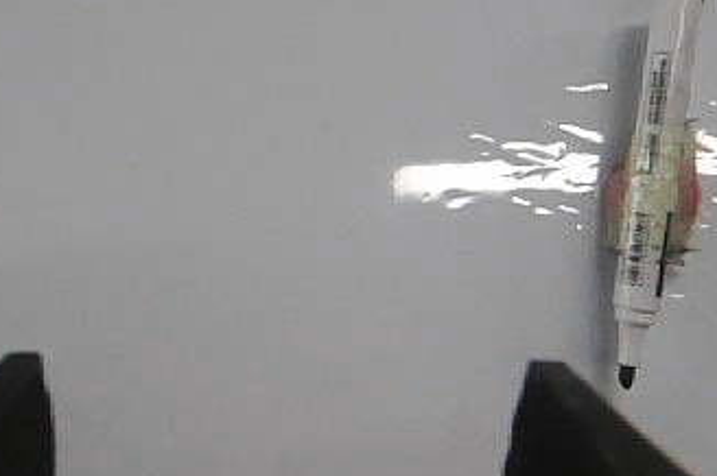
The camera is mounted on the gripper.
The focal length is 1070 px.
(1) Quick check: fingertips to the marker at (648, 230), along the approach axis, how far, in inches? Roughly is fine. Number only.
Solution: 9
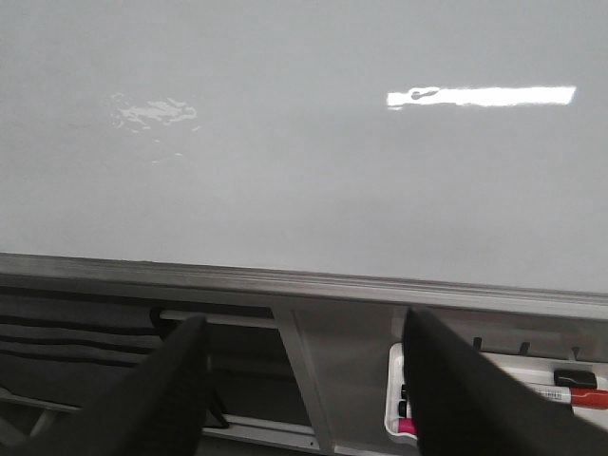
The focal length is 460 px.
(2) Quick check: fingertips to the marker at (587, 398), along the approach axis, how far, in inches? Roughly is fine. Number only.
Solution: 9
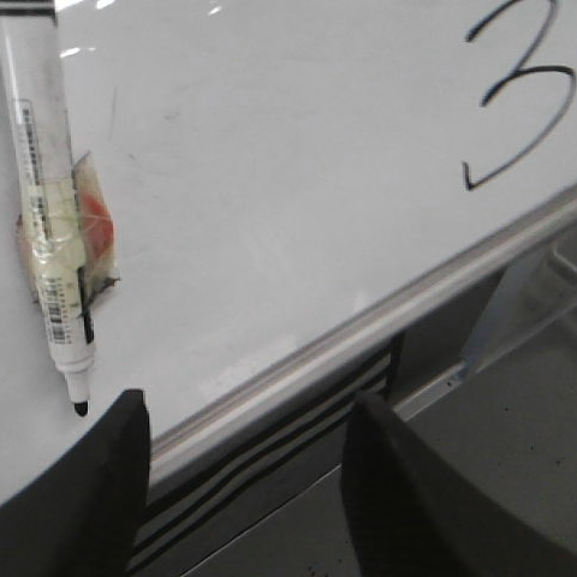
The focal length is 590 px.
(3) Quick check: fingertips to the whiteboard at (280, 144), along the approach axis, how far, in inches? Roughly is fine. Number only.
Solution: 5
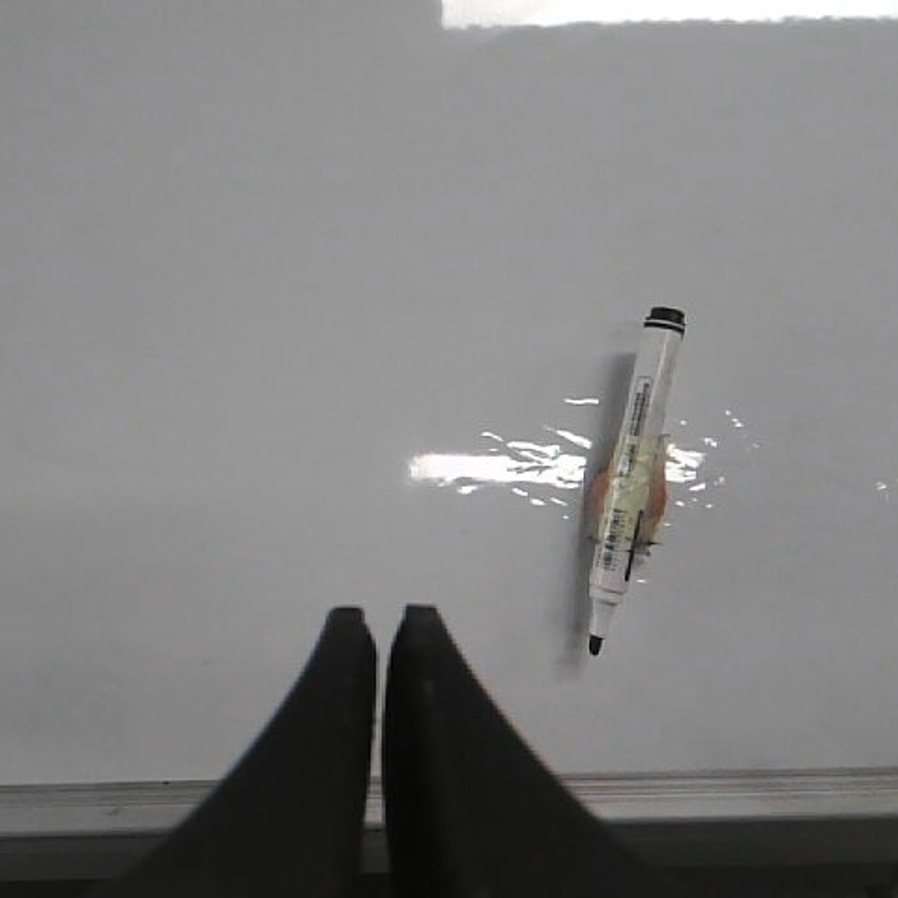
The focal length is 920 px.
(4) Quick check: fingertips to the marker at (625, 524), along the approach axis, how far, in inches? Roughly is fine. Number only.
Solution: 9
